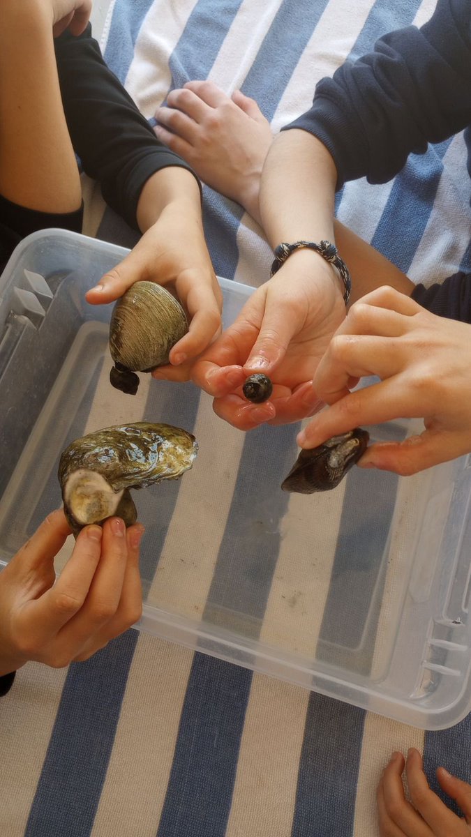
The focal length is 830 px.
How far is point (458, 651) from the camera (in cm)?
58.9
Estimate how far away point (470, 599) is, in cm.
60.1
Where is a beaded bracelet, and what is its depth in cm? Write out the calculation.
Pixel: (323, 252)
Edge pixels: (278, 246), (349, 272)
Apparent size = √((349 - 278)² + (272 - 246)²) = 76 px
Physical size ≈ 5.8 cm
Depth = focal length × physical size / apparent size = 830 × 5.8 / 76 = 63.3 cm
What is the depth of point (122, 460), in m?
0.547
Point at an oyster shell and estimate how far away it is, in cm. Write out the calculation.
Pixel: (120, 469)
Edge pixels: (63, 499), (190, 434)
Apparent size = √((190 - 63)² + (499 - 434)²) = 143 px
Physical size ≈ 9.5 cm
Depth = focal length × physical size / apparent size = 830 × 9.5 / 143 = 55.1 cm
